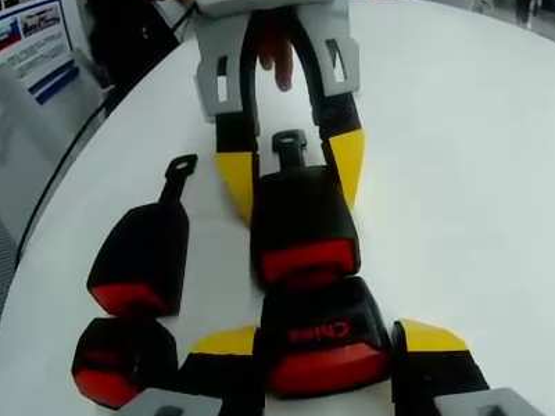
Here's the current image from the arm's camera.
Query: does the spot at pixel (311, 61) sit further than 0.3 m away from the lens
A. No B. Yes
Result: A.
Query: Is the spot at pixel (354, 287) farther from the camera than the spot at pixel (326, 96)?
A. No B. Yes
Result: A.
Query: Looking at this photo, what's the depth of the spot at pixel (550, 316)?
A. 0.098 m B. 0.177 m
Result: A.
